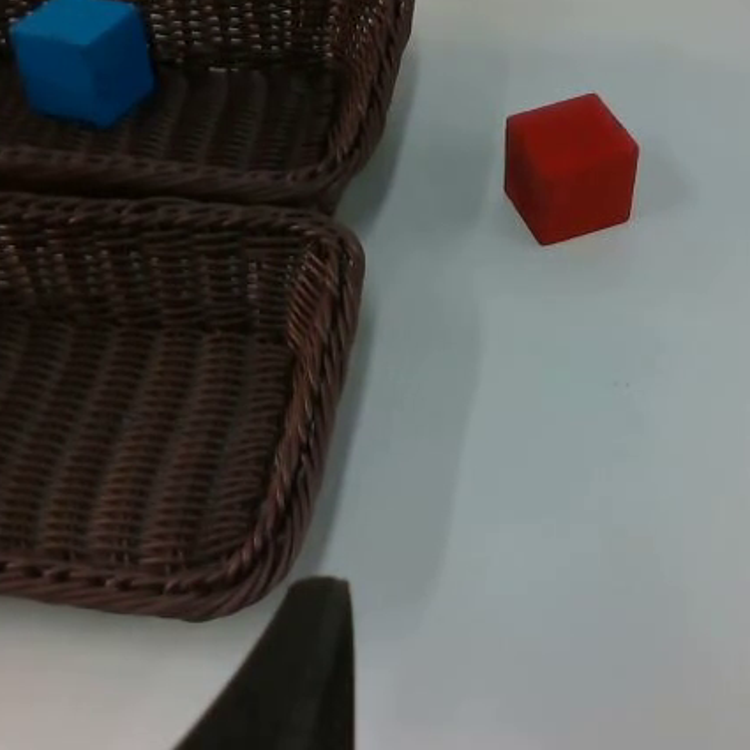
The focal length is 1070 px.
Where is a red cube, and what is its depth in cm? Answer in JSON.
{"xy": [570, 154], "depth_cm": 51.2}
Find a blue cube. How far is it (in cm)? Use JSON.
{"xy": [80, 48], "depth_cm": 55.7}
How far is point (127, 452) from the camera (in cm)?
45.7
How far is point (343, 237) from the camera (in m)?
0.459
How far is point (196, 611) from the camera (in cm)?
36.3
